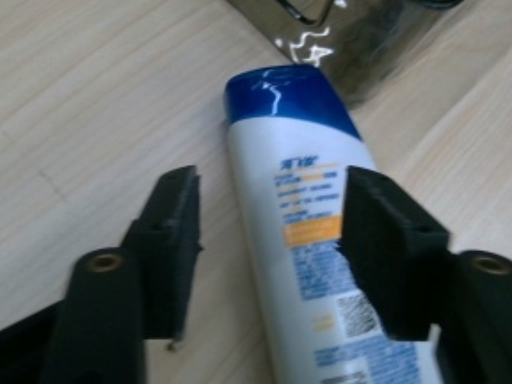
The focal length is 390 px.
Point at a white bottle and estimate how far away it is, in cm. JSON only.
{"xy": [294, 139], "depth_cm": 14.4}
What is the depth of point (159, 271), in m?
0.072
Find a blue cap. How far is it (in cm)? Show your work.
Pixel: (287, 91)
Edge pixels: (227, 89), (341, 102)
Size in the image = √((341 - 227)² + (102 - 89)²) = 115 px
True size ≈ 4.8 cm
Depth = focal length × true size / size in the image = 390 × 4.8 / 115 = 16.3 cm
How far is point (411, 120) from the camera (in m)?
0.191
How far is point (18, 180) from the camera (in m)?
0.165
